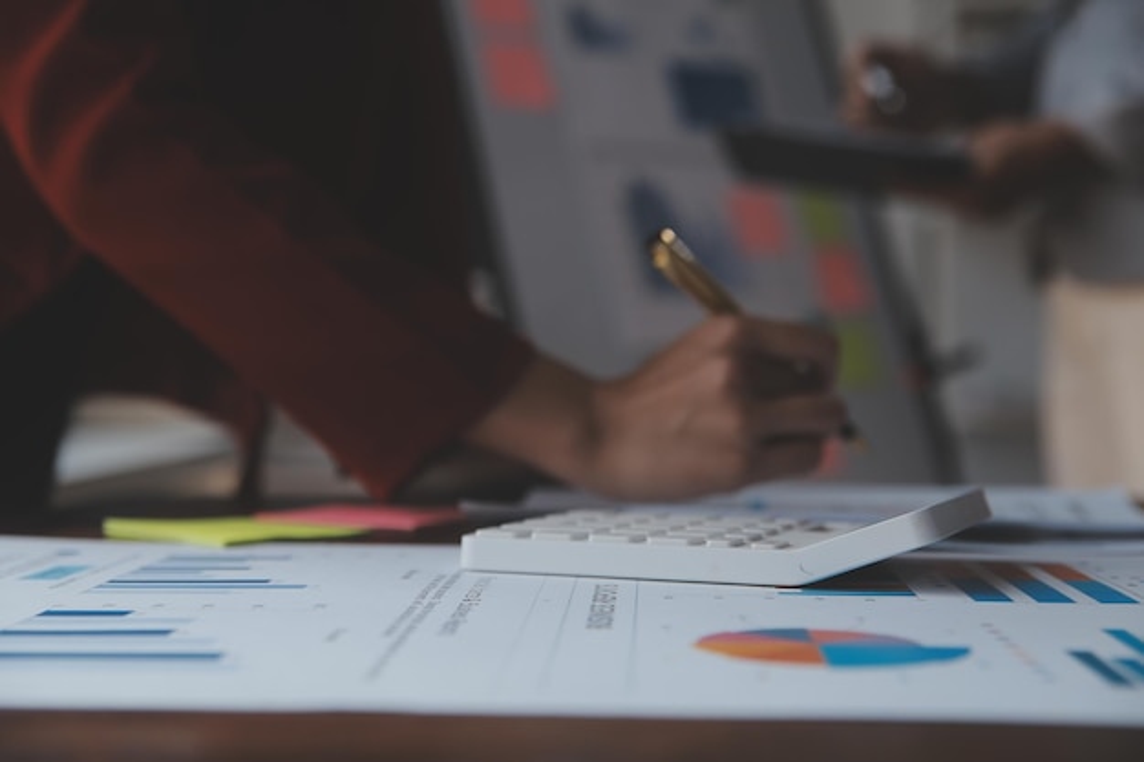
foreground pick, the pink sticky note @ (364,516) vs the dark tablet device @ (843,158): The pink sticky note.
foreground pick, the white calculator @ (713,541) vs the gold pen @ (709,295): The white calculator.
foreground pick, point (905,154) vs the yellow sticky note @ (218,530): The yellow sticky note @ (218,530).
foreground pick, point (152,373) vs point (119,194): Point (119,194).
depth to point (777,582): 22.7in.
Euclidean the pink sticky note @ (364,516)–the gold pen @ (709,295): 6.7in.
